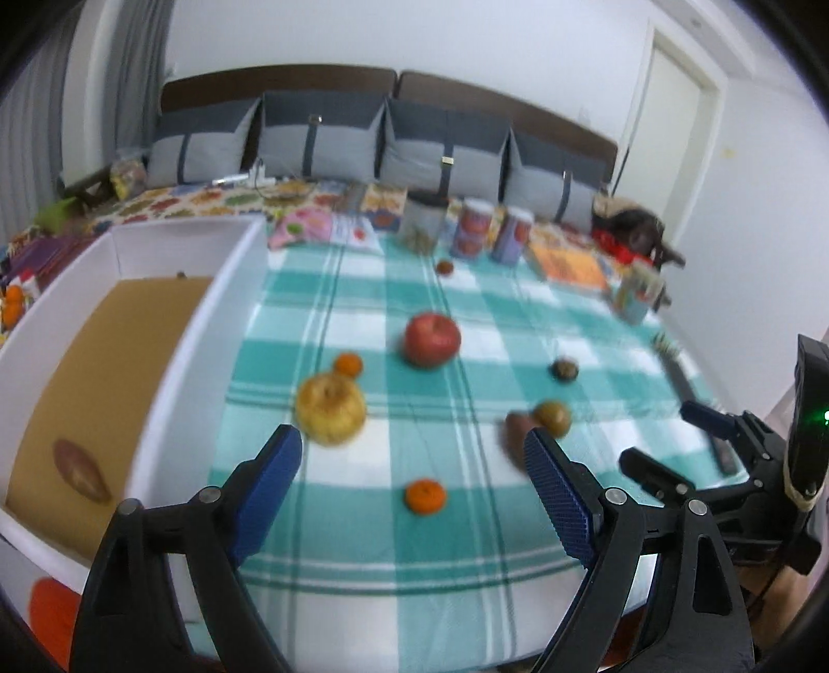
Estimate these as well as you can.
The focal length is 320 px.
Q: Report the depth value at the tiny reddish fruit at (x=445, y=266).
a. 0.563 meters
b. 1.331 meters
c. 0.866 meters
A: a.
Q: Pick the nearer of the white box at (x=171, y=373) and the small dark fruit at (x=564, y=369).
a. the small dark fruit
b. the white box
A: b.
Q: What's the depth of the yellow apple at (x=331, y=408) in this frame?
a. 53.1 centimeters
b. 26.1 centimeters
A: b.
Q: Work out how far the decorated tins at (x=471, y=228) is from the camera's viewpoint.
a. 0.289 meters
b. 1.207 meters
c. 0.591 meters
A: c.
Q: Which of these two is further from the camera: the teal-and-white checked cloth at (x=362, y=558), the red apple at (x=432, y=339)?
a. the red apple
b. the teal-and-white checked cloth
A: a.
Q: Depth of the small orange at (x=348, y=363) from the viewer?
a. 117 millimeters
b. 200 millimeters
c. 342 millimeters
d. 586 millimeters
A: c.
